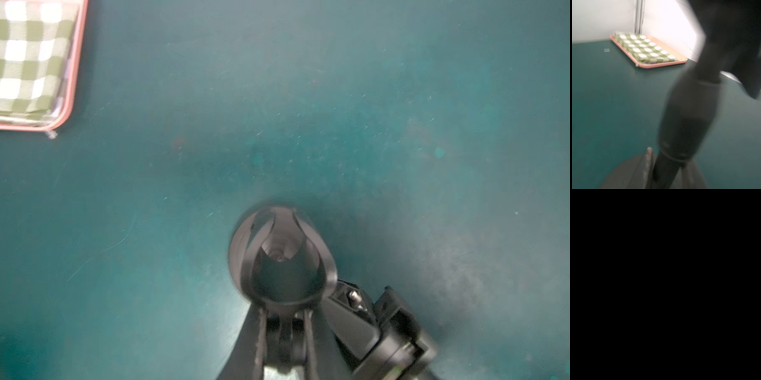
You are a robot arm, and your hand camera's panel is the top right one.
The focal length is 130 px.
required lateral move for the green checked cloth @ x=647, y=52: left
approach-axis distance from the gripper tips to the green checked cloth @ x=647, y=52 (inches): 17
